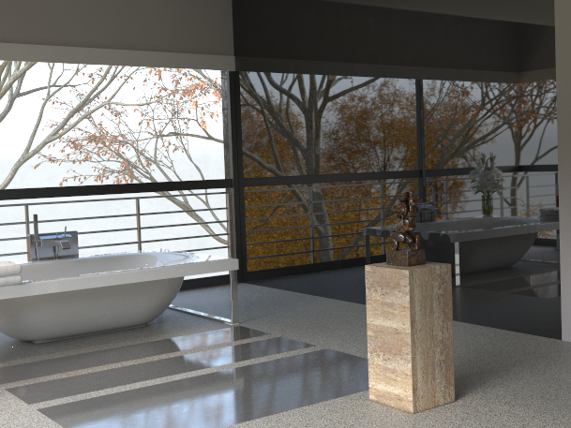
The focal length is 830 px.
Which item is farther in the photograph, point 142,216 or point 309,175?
point 142,216

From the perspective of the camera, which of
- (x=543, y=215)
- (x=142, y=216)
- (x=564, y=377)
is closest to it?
(x=564, y=377)

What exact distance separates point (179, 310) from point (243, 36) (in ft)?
9.51

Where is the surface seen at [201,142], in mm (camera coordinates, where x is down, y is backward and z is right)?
(-886, -10402, -1042)

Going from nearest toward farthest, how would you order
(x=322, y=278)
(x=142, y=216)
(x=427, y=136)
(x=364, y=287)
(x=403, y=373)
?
1. (x=403, y=373)
2. (x=427, y=136)
3. (x=364, y=287)
4. (x=322, y=278)
5. (x=142, y=216)

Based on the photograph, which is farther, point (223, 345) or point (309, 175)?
point (309, 175)

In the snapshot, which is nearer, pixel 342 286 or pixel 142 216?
pixel 342 286

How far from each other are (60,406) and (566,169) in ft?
11.0

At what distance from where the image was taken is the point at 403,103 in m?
6.47

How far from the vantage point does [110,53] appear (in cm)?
776

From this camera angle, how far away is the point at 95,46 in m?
7.70

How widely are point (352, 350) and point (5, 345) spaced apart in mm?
2522

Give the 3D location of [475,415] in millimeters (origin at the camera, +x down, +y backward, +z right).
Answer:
(957, -3914, 904)

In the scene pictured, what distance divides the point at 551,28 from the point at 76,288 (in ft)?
11.8

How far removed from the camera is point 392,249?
164 inches

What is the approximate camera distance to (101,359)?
216 inches

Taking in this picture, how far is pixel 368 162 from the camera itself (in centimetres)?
688

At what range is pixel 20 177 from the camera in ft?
29.0

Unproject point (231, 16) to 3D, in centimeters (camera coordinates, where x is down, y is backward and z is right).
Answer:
(-201, -848, -55)

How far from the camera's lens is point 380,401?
4177 mm

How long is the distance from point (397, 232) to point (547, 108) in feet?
6.01

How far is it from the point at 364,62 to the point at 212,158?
4114 millimetres

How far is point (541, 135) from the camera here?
5.39m
